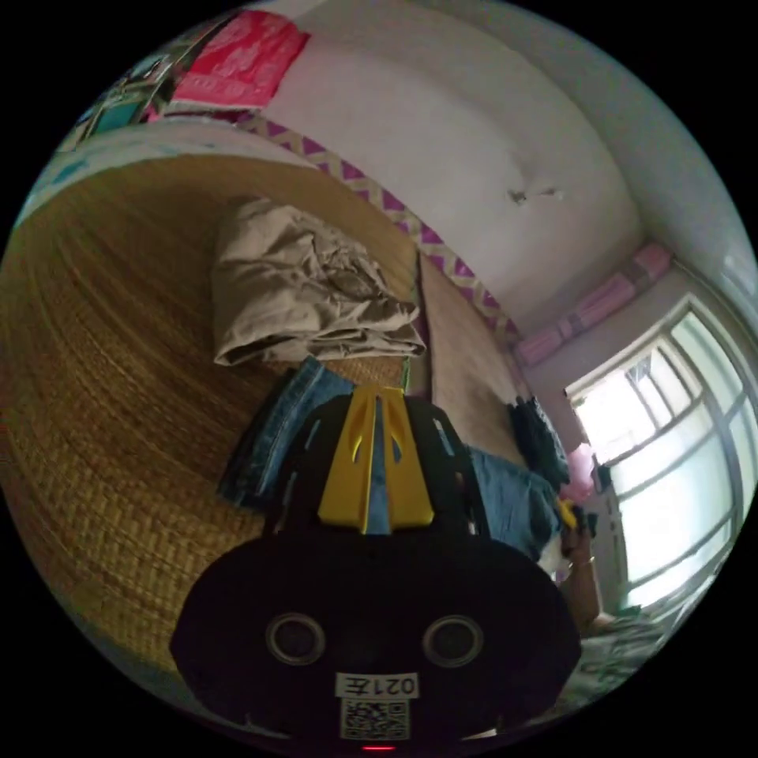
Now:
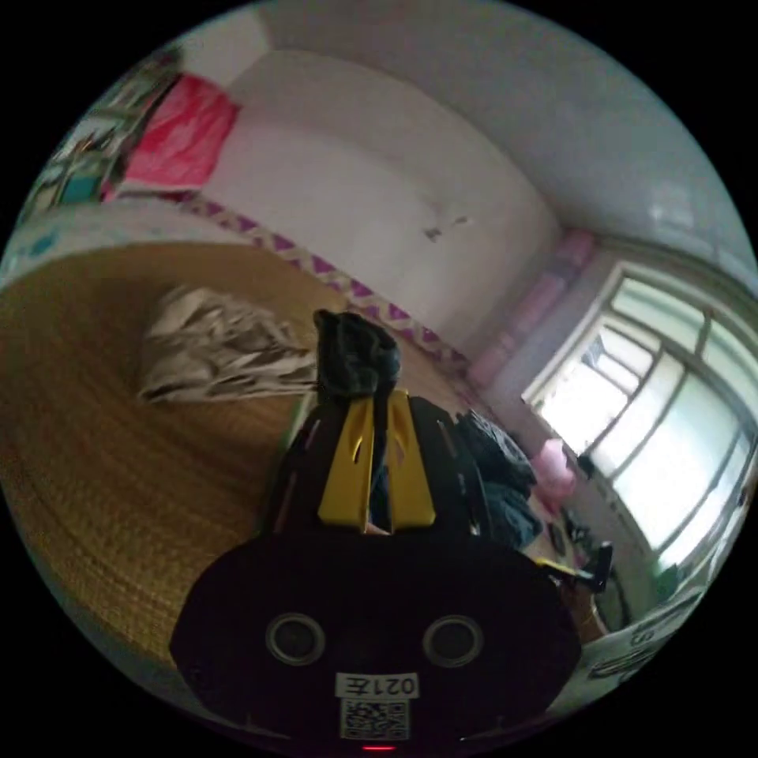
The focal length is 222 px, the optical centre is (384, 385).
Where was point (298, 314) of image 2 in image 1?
[378, 254]
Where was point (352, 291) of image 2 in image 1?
[421, 236]
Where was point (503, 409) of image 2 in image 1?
[544, 396]
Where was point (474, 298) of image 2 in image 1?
[543, 275]
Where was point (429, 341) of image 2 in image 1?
[488, 306]
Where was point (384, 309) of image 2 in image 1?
[450, 263]
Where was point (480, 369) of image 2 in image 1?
[531, 347]
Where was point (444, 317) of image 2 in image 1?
[509, 284]
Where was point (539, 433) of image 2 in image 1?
[573, 431]
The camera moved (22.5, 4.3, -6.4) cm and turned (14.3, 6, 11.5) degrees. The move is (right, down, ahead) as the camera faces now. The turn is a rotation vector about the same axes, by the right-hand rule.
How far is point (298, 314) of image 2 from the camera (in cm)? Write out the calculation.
Same point in image 1: (378, 254)
Lens distortion: too large to triangulate
Depth by eye ≈ 102.1 cm
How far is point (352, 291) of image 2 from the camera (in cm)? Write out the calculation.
Same point in image 1: (421, 236)
Lens distortion: too large to triangulate
Depth by eye ≈ 215.5 cm
